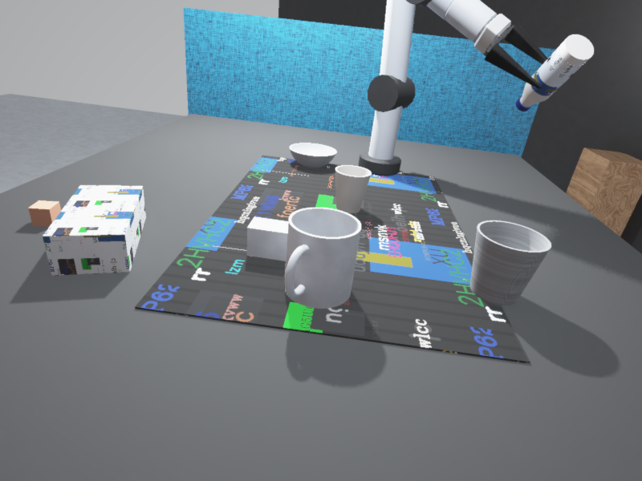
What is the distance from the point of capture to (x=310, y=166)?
99.3cm

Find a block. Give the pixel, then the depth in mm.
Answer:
[267, 238], 576 mm

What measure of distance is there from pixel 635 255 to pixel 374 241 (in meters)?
0.49

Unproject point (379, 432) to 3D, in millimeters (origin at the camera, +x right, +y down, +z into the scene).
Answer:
(50, 167, 352)

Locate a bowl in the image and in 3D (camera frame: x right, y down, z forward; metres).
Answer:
(313, 151), at (-0.020, -0.234, 1.062)

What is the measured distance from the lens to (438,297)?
54.5cm

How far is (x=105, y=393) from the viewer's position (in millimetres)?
360

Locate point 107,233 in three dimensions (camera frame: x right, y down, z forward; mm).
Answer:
(-263, -8, 500)

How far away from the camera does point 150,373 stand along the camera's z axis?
385 mm

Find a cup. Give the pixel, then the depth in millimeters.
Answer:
[351, 187], 742 millimeters

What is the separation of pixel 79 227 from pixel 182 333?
0.672ft

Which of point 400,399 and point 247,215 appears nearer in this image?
point 400,399

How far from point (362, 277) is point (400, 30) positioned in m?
0.61

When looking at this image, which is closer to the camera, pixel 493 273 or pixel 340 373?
pixel 340 373

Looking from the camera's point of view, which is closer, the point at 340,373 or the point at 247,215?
the point at 340,373

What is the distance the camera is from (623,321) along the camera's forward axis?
0.55 meters

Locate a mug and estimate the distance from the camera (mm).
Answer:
[321,256], 464 mm

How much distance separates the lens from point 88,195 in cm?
59.6

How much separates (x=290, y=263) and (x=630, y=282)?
563mm

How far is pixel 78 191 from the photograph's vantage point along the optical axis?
0.60 m

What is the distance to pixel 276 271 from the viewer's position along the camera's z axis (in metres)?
0.56
